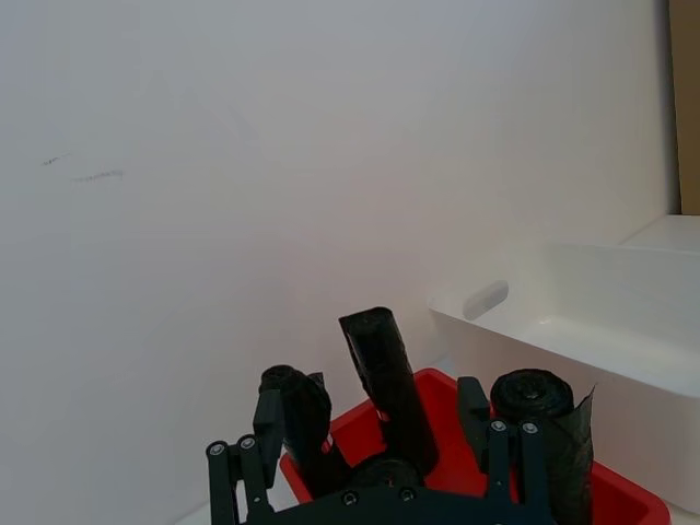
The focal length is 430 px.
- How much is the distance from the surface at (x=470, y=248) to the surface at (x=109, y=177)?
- 43.5 cm
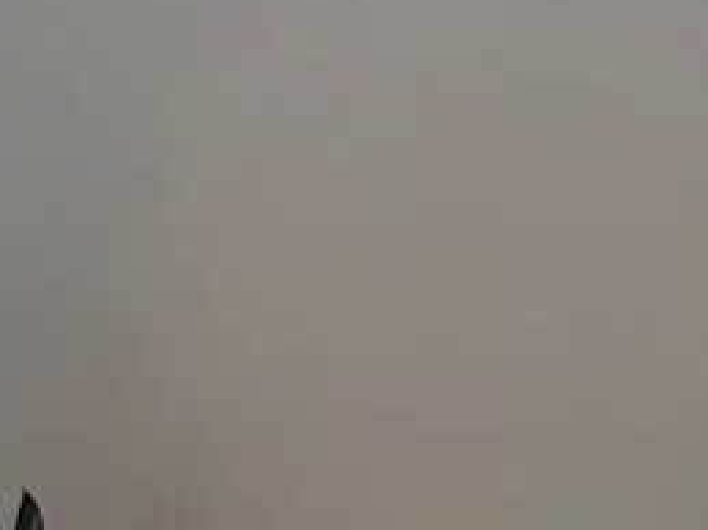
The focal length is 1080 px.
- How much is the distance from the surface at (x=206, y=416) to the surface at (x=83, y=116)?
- 12.4 cm
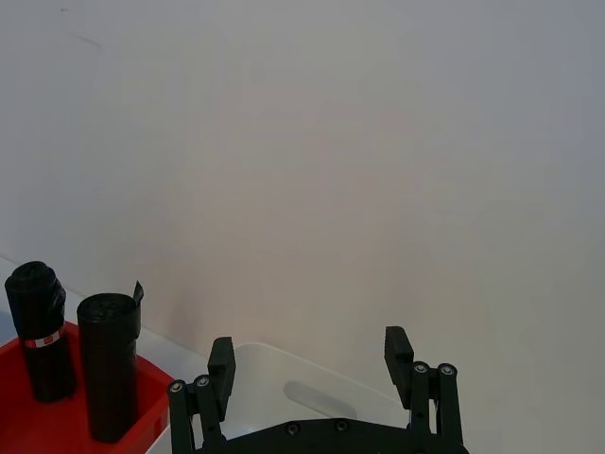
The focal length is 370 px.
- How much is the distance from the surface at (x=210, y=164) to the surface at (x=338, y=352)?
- 24.4 cm
